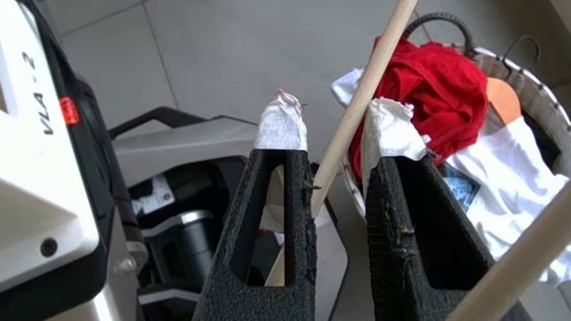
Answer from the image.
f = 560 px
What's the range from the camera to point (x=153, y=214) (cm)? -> 105.3 centimetres
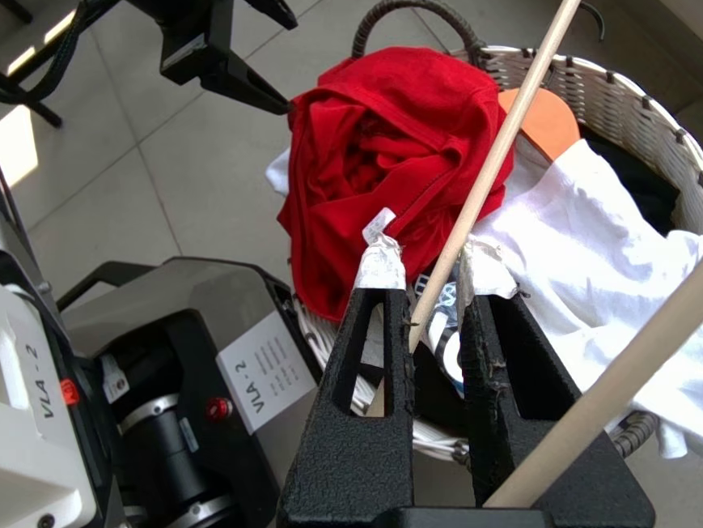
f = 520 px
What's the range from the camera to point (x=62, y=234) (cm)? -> 115.9 centimetres
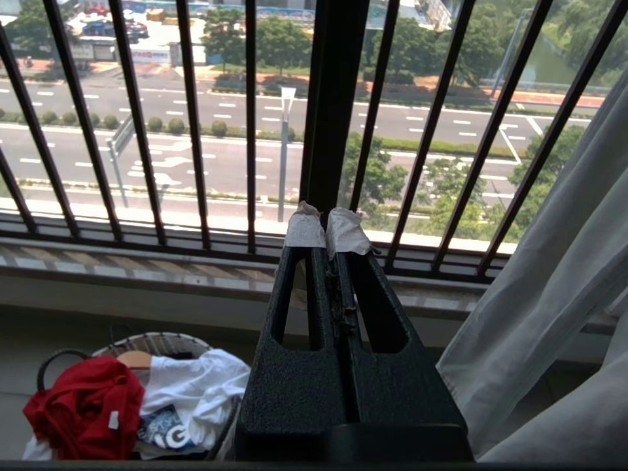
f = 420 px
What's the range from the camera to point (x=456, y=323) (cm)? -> 118.3 centimetres
